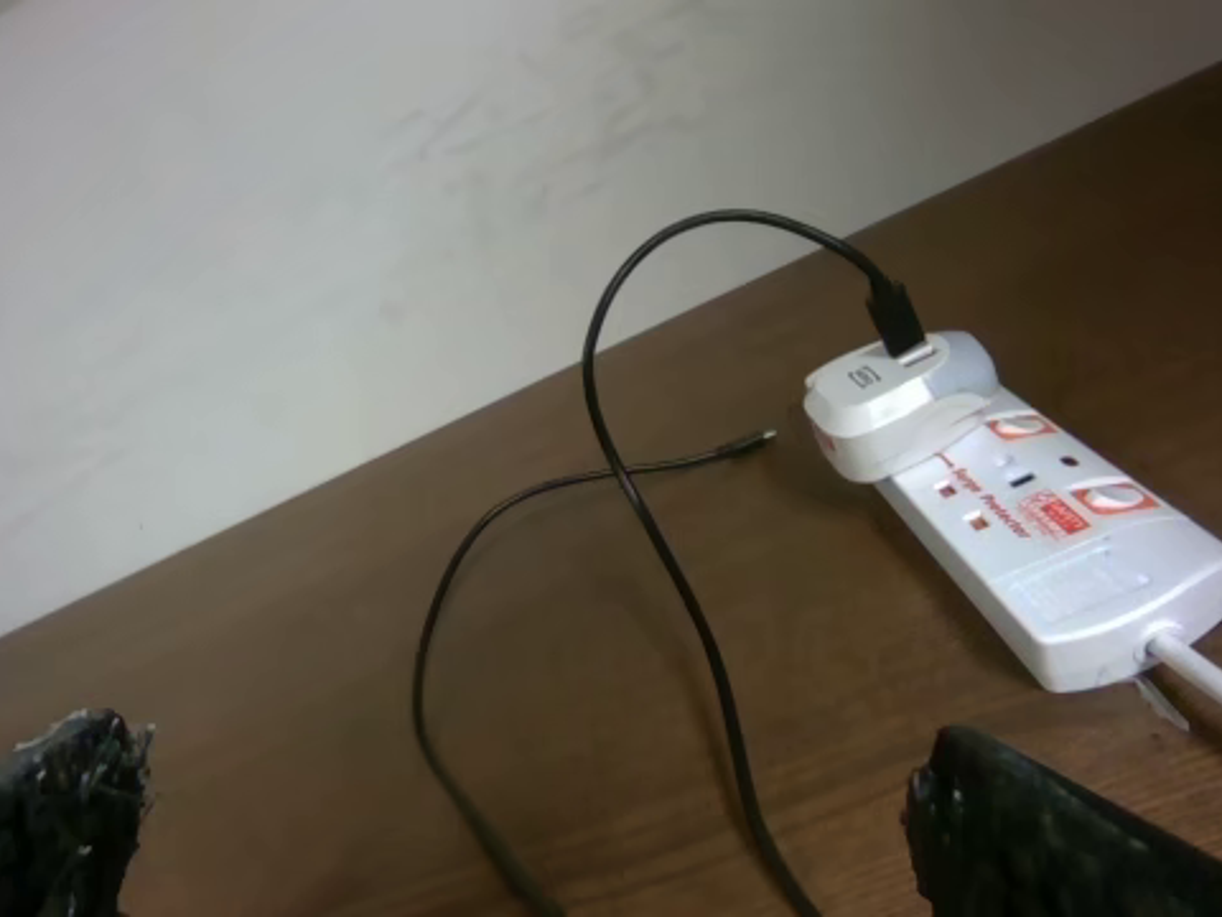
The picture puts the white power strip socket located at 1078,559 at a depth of 260 millimeters.
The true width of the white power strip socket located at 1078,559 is 68 millimeters.
